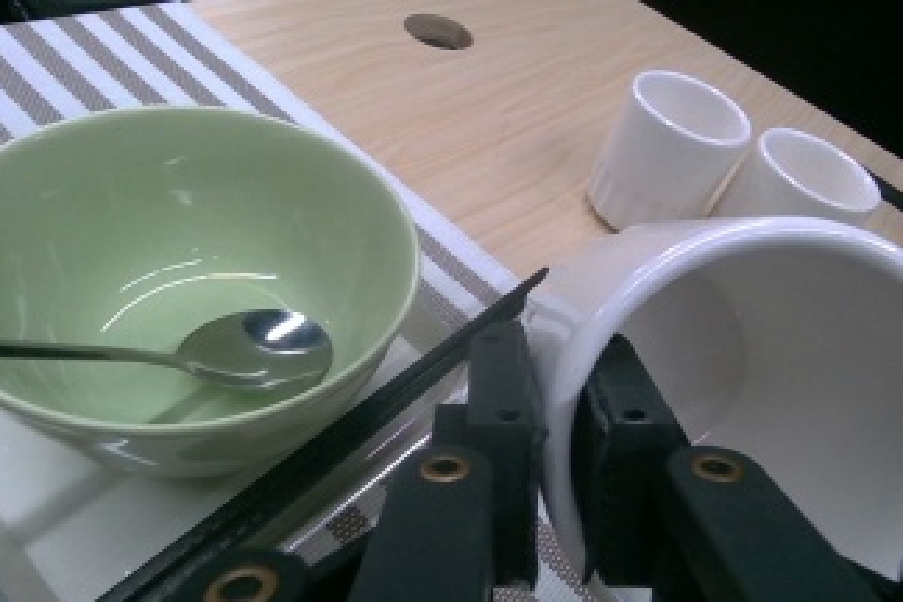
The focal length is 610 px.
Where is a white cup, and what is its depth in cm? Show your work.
Pixel: (678, 137)
Edges: (612, 133), (718, 183)
Span in pixels = √((718 − 612)² + (183 − 133)²) = 117 px
True span ≈ 5.7 cm
Distance from the camera = focal length × true span / span in pixels = 610 × 5.7 / 117 = 29.7 cm
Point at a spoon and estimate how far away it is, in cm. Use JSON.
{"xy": [255, 349], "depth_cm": 19.4}
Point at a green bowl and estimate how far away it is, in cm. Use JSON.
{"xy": [149, 218], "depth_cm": 20.3}
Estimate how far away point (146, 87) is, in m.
0.303
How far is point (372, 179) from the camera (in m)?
0.198
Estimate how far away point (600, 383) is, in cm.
8.6
